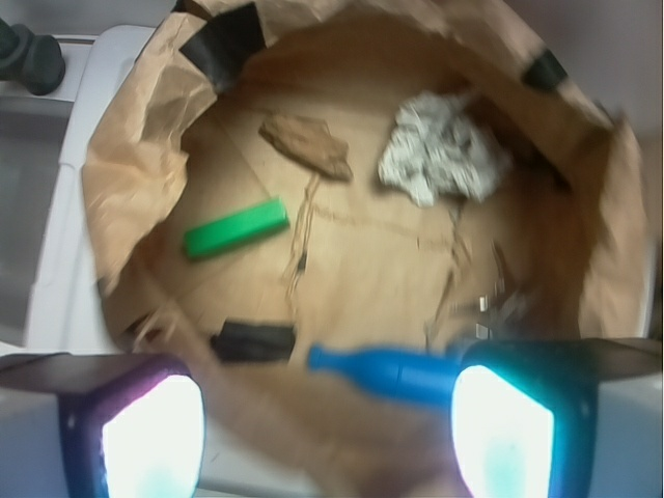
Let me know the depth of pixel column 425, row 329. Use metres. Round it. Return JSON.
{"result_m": 0.24}
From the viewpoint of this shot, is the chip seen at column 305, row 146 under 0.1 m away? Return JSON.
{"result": false}
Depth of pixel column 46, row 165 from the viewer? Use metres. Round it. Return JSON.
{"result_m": 0.24}
